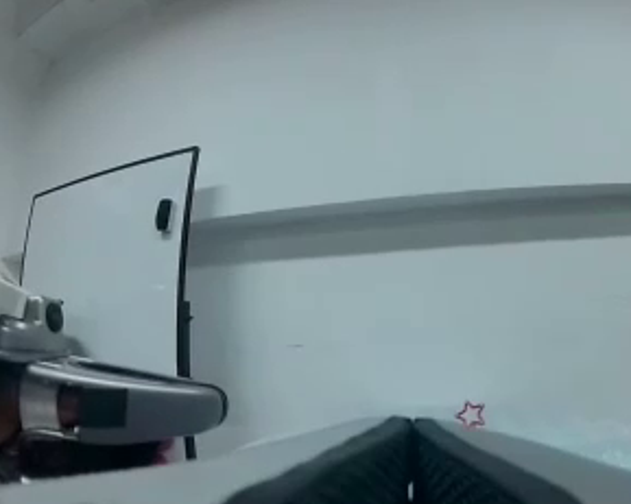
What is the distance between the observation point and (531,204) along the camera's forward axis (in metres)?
1.036

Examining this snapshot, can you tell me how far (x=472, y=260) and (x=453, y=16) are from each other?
107.4 centimetres

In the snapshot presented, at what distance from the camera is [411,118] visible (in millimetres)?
1125

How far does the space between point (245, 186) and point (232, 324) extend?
1.833ft

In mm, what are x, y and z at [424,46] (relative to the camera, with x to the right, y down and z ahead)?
(403, -853, 1178)

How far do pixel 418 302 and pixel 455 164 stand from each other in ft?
1.665

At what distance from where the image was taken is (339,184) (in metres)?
1.169

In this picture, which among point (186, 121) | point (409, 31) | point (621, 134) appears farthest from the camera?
point (186, 121)

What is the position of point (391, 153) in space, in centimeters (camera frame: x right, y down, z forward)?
(25.9, -35.1, 112.1)

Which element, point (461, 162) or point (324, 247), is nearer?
point (461, 162)

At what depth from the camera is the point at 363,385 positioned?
3.787ft

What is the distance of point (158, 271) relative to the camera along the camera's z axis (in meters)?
1.213

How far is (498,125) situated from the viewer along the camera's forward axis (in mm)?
1000

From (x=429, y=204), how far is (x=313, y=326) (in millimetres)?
632

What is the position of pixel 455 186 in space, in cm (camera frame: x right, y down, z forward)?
(45.4, -22.3, 101.2)

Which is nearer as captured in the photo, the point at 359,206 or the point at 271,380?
the point at 359,206

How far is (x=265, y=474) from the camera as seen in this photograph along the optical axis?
0.079m

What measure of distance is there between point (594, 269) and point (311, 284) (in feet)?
3.553

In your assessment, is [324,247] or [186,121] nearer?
[324,247]

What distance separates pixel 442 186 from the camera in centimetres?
102.9

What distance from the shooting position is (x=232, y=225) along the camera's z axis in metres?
1.406

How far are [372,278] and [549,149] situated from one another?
2.615ft

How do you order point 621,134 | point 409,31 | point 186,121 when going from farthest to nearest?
1. point 186,121
2. point 409,31
3. point 621,134
